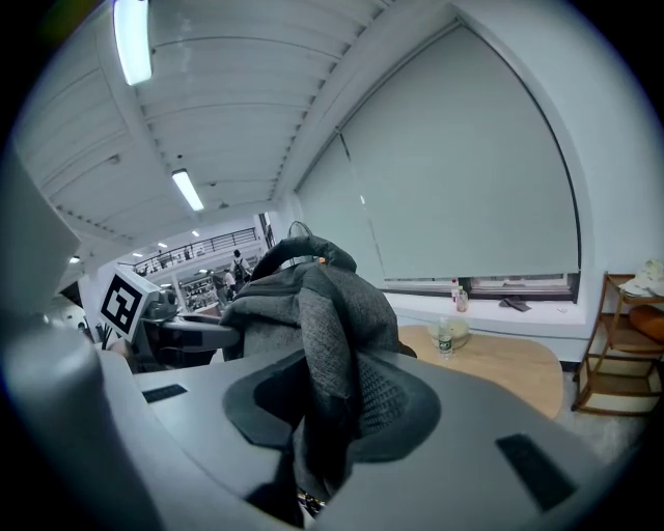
Please identify which of the spot at pixel (402, 200) and the spot at pixel (251, 176) is nearest the camera. the spot at pixel (402, 200)
Please identify which of the spot at pixel (461, 307) and the spot at pixel (213, 147) is nearest the camera. the spot at pixel (461, 307)
Please identify which of the spot at pixel (417, 314) and the spot at pixel (265, 238) is nearest the camera. the spot at pixel (417, 314)
i need the depth for the spot at pixel (326, 233)
Answer in m. 3.13 m
